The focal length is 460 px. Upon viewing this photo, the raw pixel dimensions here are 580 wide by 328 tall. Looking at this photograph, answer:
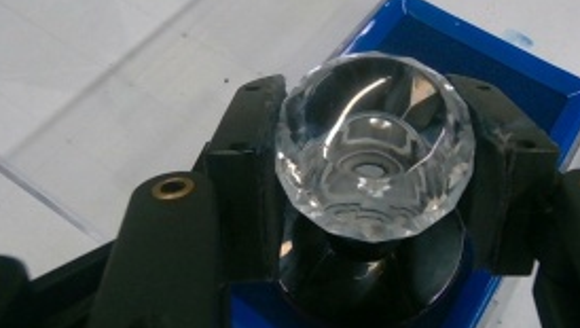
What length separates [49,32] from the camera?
0.198 meters

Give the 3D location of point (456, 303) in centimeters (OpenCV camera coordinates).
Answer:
(4.5, 3.8, 12.2)

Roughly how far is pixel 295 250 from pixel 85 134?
107mm

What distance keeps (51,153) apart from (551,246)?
0.530 ft

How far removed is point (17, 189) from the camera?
0.546 feet

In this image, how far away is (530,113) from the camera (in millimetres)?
146

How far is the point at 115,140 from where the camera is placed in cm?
17.2

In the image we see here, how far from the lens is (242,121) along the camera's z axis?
0.090 m

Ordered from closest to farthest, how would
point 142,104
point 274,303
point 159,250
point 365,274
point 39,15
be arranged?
1. point 159,250
2. point 365,274
3. point 274,303
4. point 142,104
5. point 39,15

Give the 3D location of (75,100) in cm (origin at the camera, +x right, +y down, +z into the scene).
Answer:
(-8.0, -2.4, 18.1)

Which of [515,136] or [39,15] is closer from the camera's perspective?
[515,136]

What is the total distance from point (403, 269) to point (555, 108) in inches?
3.52

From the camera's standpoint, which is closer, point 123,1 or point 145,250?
point 145,250

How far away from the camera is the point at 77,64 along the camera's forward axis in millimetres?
189

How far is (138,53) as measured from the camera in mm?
189

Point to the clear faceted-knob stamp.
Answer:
[375, 151]

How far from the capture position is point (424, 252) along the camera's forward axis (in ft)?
0.335

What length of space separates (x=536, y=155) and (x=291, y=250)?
55mm
